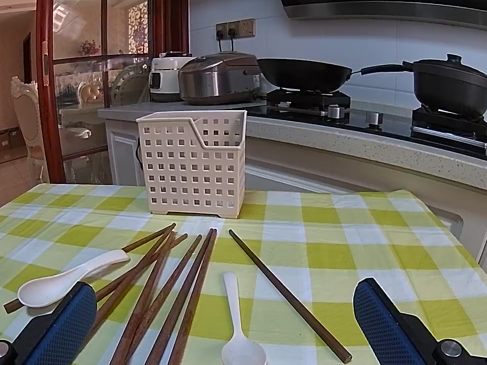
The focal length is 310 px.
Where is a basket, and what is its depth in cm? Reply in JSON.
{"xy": [192, 153], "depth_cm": 41.7}
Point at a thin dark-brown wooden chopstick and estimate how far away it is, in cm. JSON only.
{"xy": [328, 338], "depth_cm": 22.5}
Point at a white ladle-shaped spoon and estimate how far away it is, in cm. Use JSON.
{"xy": [39, 292], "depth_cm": 26.0}
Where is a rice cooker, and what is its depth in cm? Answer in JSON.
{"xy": [164, 77], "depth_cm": 134.1}
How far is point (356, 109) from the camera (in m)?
1.04
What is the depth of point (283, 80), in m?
0.86
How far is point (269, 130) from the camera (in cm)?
69.1
